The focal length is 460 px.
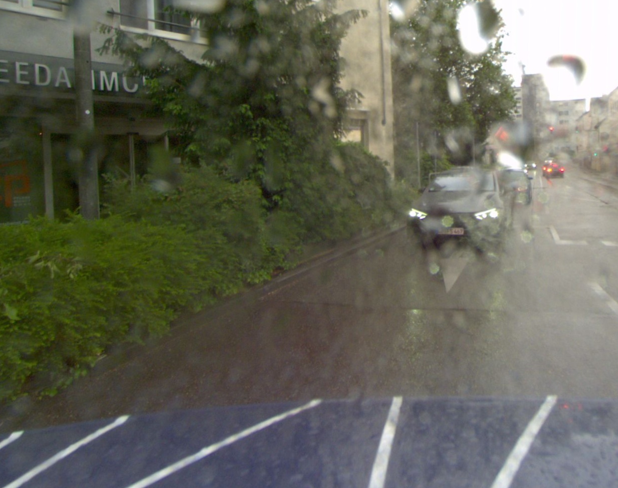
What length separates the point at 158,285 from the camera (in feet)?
15.2

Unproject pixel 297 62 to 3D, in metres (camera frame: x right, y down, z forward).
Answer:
(-0.13, -2.80, 6.87)

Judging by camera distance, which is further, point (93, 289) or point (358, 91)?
point (358, 91)

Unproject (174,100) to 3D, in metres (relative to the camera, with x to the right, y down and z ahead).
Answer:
(-2.04, -2.29, 7.51)

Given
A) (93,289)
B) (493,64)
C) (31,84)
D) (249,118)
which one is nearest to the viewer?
(93,289)

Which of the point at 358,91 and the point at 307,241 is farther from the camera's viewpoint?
the point at 358,91

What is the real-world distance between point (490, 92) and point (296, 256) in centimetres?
2415

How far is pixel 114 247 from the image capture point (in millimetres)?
4969

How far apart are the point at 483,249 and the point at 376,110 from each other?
9911 mm

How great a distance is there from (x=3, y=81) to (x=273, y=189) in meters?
4.91

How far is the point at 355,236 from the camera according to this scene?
8842 millimetres

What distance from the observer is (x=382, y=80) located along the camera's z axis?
17.1 m

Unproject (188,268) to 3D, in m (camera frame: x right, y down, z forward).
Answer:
(-1.20, 0.22, 5.35)

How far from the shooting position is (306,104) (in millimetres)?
7036

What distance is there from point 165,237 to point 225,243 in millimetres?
646

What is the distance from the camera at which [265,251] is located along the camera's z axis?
633cm

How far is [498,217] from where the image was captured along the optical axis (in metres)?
8.32

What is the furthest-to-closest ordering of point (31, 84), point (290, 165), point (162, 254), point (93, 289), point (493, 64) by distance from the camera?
1. point (493, 64)
2. point (31, 84)
3. point (290, 165)
4. point (162, 254)
5. point (93, 289)

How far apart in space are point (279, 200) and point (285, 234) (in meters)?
0.52

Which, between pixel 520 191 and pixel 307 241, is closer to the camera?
pixel 307 241

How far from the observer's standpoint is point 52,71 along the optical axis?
855 centimetres

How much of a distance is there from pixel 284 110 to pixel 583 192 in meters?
21.8

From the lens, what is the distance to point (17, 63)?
8.26m
